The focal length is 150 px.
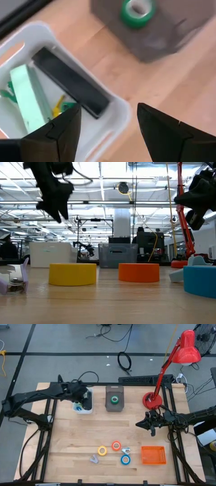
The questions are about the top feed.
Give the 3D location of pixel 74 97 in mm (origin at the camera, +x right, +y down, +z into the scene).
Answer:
(-49, 24, 210)

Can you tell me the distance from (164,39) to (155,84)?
0.10 meters

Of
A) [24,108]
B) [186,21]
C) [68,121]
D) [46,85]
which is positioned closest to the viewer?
[68,121]

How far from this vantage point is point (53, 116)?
9.43 inches

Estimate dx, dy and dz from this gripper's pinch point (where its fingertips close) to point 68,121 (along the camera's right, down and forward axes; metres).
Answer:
(-0.020, 0.001, -0.037)

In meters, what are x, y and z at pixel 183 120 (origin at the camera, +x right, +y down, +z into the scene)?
(0.143, 0.075, 0.290)

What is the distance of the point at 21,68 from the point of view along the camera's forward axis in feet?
0.71

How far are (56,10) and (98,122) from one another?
0.783 ft

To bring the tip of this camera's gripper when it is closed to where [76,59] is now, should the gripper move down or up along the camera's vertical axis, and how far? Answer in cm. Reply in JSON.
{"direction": "up", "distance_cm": 6.2}

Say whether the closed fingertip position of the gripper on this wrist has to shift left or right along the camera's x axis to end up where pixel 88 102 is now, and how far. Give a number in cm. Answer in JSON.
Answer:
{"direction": "left", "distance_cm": 2.9}

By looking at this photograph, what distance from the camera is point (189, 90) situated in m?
0.30

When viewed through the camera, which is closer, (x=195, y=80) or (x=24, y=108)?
(x=24, y=108)

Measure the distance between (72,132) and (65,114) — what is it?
0.01 meters

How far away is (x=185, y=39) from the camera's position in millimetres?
319

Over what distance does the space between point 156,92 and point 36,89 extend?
0.22 m

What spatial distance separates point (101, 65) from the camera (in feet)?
0.93

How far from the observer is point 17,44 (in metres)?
0.23

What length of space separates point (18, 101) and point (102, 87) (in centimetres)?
12.3

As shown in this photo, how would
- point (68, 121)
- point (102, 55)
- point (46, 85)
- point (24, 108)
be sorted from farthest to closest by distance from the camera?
point (102, 55) > point (46, 85) > point (24, 108) > point (68, 121)

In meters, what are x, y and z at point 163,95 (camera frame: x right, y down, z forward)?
(0.107, 0.028, 0.292)

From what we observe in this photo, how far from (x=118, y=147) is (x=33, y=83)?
182mm

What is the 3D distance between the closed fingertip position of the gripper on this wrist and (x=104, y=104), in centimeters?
10.2

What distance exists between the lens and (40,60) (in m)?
0.22

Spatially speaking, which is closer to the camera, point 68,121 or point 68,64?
point 68,121

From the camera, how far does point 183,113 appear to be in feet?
0.96

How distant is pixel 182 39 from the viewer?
1.043 ft
